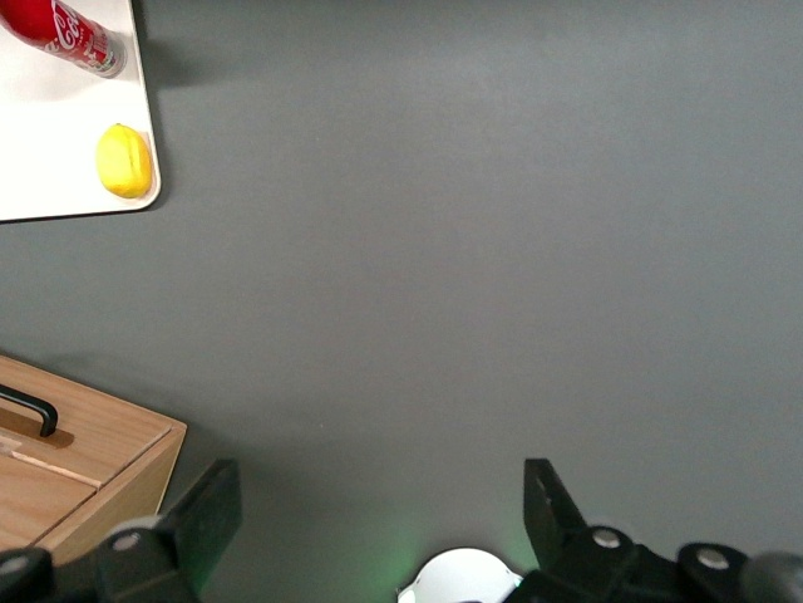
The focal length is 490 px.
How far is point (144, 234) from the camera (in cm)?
60.1
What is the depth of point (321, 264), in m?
0.610
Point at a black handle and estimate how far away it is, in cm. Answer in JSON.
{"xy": [33, 403], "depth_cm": 51.1}
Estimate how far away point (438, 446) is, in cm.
65.2
